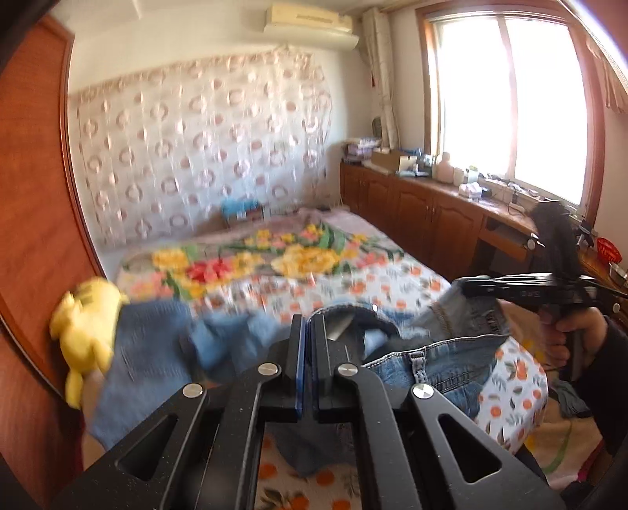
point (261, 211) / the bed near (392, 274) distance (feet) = 5.2
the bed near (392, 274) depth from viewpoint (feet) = 1.7
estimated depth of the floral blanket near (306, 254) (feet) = 3.8
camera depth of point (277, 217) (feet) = 5.1
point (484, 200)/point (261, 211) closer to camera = point (484, 200)
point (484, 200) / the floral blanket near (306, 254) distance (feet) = 3.8
